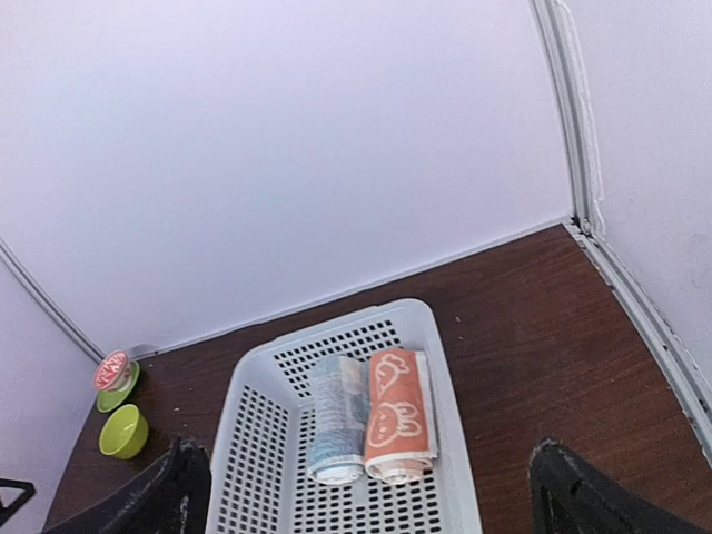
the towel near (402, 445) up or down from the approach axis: Down
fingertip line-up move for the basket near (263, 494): Left 11.4 cm, down 29.8 cm
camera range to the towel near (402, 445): 32.7 cm
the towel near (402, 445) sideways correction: Right 3.6 cm
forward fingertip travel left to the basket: 16.7 cm
